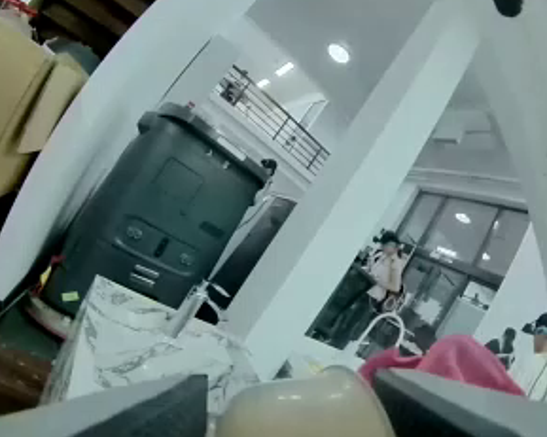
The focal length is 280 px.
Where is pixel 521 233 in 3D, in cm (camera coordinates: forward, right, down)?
(488.6, 529.4, 25.3)

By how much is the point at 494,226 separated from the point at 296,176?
481.0 cm

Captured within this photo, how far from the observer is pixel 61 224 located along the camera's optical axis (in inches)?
47.14

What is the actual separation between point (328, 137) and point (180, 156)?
6.237 metres

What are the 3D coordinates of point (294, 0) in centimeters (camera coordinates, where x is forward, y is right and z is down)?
(431.8, 31.2, -377.7)

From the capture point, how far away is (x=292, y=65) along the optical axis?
590.4 cm

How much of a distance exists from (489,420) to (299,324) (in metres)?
0.995

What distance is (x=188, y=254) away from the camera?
3.684 ft

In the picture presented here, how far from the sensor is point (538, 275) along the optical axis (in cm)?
397.0

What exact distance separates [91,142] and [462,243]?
725.0 centimetres

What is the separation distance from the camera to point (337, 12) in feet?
13.393

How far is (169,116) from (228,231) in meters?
0.517

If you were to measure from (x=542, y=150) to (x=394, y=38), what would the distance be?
3.208m

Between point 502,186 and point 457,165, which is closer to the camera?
point 502,186

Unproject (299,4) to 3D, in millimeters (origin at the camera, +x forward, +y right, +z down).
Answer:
(4329, 410, -3707)

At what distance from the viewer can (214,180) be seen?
110.2cm

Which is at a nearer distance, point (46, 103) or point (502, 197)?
point (46, 103)

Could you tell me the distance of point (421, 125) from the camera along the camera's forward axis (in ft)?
3.386

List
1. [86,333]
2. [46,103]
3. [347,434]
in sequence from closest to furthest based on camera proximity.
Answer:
[347,434]
[86,333]
[46,103]

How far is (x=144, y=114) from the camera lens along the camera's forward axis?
1.062m

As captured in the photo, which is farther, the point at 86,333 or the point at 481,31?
the point at 481,31

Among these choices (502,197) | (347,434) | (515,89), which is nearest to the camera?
(347,434)

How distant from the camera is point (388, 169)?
1.006 meters
